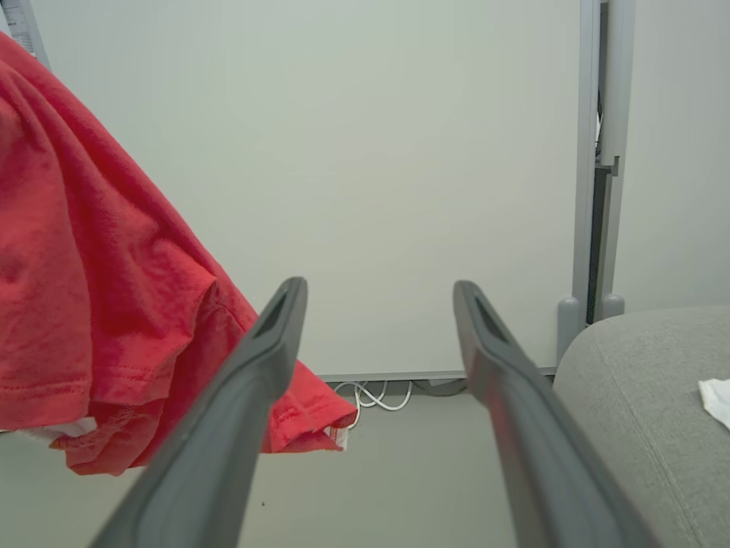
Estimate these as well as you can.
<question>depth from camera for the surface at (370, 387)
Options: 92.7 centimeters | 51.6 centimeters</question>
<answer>92.7 centimeters</answer>
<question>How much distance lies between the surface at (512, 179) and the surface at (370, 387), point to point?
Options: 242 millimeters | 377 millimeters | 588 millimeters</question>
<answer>588 millimeters</answer>
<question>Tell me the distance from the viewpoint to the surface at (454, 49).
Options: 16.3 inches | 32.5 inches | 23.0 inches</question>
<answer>23.0 inches</answer>
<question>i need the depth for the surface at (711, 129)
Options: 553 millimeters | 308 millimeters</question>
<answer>553 millimeters</answer>
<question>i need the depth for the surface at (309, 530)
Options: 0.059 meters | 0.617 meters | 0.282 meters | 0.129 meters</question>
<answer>0.617 meters</answer>
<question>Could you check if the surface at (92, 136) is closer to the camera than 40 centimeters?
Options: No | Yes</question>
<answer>Yes</answer>
